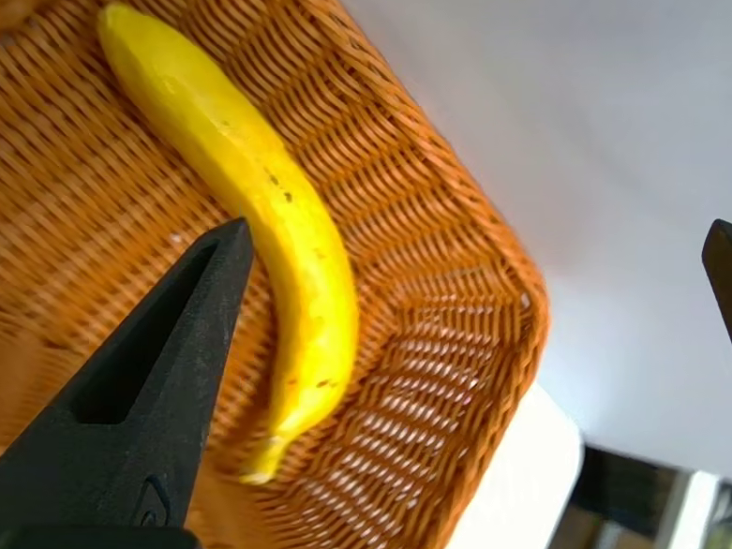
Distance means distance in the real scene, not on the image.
Checking: how far is the point at column 331, row 289 from the point at column 543, row 467? -> About 273mm
what is distance of the point at column 22, row 442 to the camera -> About 73mm
What is the depth value of the point at column 323, row 493? -> About 299mm
